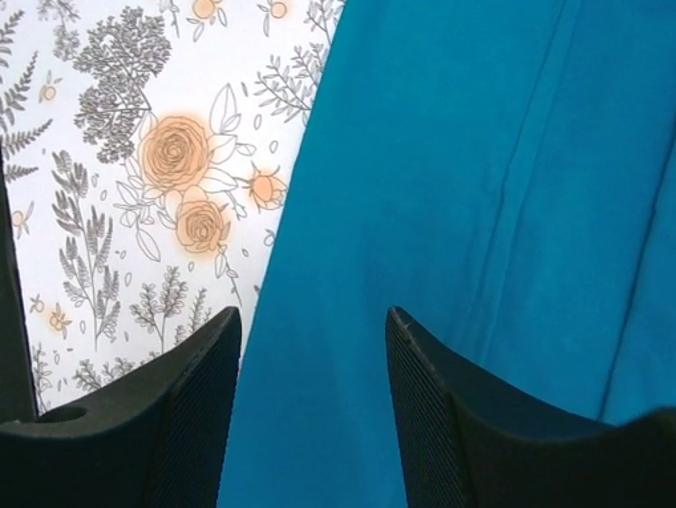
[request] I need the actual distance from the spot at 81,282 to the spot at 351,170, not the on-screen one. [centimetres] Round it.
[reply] They're about 16 cm apart.
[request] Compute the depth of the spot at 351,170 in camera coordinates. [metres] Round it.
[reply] Roughly 0.24 m.
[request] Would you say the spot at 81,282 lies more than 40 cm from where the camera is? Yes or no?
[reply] No
